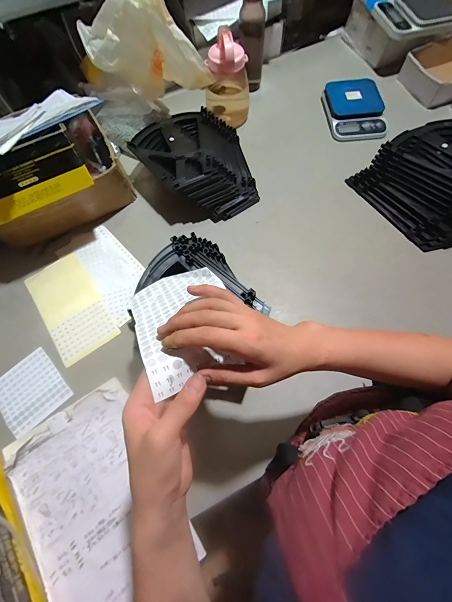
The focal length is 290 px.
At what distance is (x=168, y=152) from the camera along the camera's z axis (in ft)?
2.238

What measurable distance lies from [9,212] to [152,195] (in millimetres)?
311

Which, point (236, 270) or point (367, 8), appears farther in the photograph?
point (367, 8)

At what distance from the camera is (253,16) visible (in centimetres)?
75.6

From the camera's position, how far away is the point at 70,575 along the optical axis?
17.23 inches

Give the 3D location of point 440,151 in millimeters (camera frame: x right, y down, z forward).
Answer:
(494, -345, 663)

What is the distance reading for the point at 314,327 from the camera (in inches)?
13.10

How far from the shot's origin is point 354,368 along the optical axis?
1.125 feet

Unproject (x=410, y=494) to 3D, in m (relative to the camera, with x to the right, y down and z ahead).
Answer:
(0.128, 0.134, 0.200)

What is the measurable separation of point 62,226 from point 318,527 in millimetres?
736

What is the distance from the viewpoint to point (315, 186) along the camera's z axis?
0.736 meters

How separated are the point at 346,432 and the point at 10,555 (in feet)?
1.646

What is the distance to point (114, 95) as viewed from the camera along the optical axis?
2.365 feet

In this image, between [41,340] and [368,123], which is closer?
[41,340]

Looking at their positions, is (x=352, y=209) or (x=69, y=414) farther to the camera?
(x=352, y=209)

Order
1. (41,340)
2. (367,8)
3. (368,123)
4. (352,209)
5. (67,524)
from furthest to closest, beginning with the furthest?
(367,8) → (368,123) → (352,209) → (41,340) → (67,524)

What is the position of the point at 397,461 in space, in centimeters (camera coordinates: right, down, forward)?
(13.8, 12.9, 23.1)

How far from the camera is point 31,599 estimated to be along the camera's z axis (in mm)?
412

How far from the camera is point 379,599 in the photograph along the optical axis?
0.547ft

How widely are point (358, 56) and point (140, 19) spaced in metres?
0.772

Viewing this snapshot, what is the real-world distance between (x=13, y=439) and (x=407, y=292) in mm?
854

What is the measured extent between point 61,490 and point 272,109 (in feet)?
3.563

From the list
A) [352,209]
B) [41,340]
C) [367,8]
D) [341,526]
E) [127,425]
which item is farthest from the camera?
[367,8]
